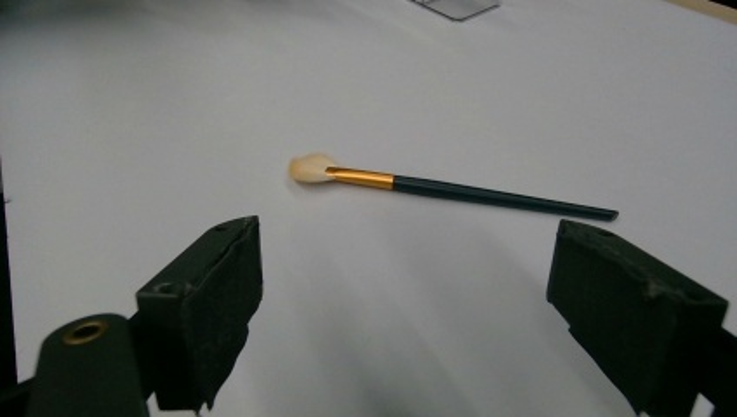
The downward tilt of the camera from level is 50 degrees.
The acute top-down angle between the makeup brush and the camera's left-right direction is 10 degrees.
